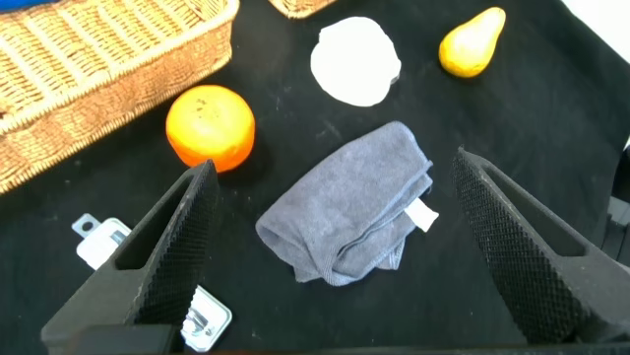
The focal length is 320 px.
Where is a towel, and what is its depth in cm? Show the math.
Position in the image: (350, 222)
Edge pixels: (317, 164), (400, 258)
Span in pixels = √((400 - 317)² + (258 - 164)²) = 125 px
True span ≈ 11.8 cm
Depth = focal length × true span / span in pixels = 320 × 11.8 / 125 = 30.2 cm
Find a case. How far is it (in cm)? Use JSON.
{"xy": [98, 242], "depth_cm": 24.2}
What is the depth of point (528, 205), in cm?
9.0
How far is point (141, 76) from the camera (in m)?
0.26
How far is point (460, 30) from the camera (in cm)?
40.4
